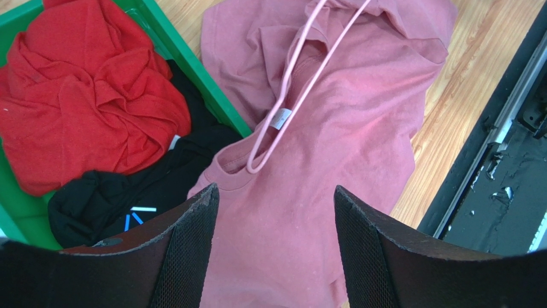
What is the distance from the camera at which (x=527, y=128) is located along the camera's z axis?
426mm

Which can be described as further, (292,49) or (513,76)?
(513,76)

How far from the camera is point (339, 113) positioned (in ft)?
1.08

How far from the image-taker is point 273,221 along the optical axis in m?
0.28

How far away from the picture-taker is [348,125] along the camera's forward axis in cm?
33.3

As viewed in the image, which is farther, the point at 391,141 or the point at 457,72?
the point at 457,72

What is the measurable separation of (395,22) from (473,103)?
0.628ft

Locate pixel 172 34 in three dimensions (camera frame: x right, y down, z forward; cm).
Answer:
(-11.6, -13.5, 30.7)

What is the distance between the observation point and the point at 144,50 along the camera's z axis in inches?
12.10

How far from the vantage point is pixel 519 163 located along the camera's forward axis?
16.32 inches

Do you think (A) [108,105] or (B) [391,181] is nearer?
(A) [108,105]

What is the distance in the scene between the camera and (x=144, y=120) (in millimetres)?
305

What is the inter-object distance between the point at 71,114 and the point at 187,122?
0.12 m

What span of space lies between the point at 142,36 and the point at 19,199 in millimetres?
217

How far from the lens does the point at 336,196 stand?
0.14 m

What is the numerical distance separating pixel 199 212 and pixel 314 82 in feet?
0.92

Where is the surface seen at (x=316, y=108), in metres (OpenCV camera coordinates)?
(0.047, -0.058, 0.337)

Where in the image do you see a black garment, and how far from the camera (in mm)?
[128,196], 293 mm

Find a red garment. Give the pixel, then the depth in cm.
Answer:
(89, 90), 27.8 cm
